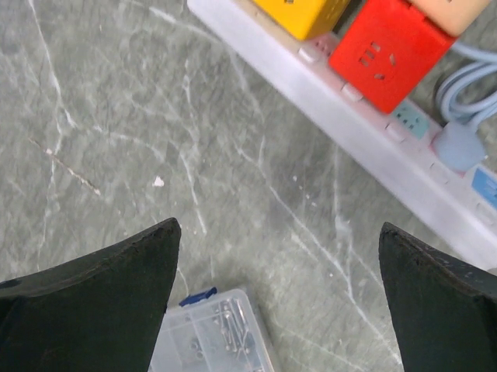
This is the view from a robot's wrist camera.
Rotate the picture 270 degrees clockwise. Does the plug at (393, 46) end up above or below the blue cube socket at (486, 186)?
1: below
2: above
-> 1
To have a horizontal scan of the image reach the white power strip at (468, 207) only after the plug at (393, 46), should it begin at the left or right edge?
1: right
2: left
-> 2
